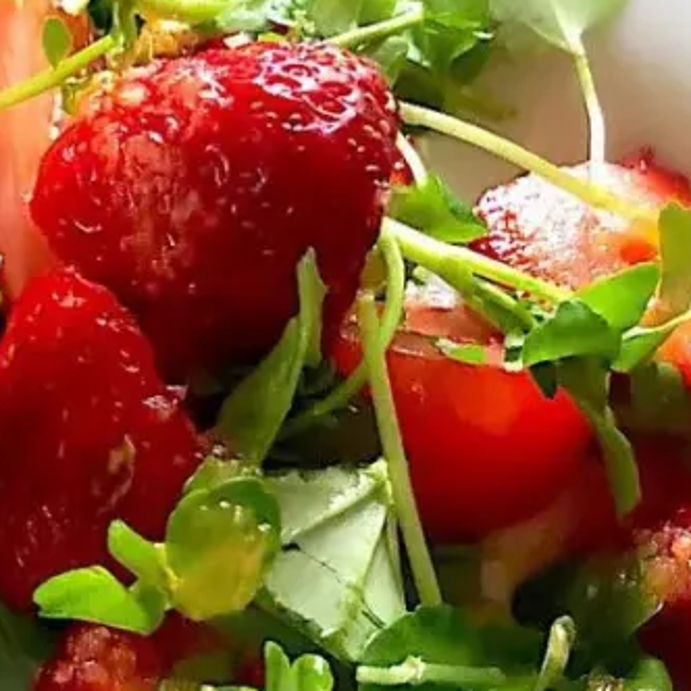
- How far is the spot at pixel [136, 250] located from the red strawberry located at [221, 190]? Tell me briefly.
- Close to 9 mm.
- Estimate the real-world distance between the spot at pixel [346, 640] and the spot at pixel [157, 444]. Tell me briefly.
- 22 mm
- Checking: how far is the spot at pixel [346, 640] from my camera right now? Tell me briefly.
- About 294 mm.
